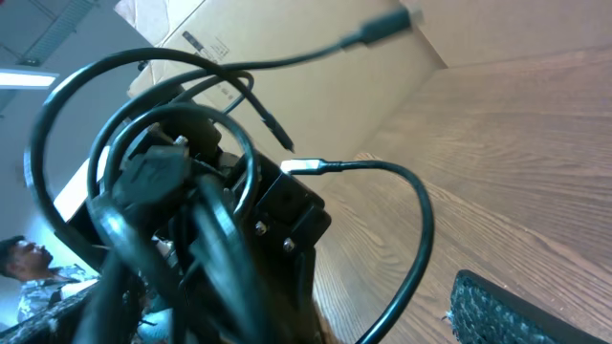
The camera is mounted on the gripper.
1. What depth does the camera see pixel [275, 104] at in centimeters?
101.2
2. Less than 30 centimetres between the lens and pixel [531, 34]? (yes/no)
no
3. How far from pixel [485, 298] is pixel [476, 322] in centimeters?
0.9
4. Depth of pixel [485, 298] from the viewer in centimeters?
7.8
5. Pixel [538, 52] closer than 90 centimetres to the lens? (yes/no)
yes
6. Tell me the distance from the camera to pixel [543, 243]. Report lengths in centimeters.
40.4
7. distance pixel [275, 104] and pixel [538, 169]
Report lengths in centimeters.
73.2
8. What's the distance between pixel [531, 34] and pixel [538, 52] in centimeters?
4.6
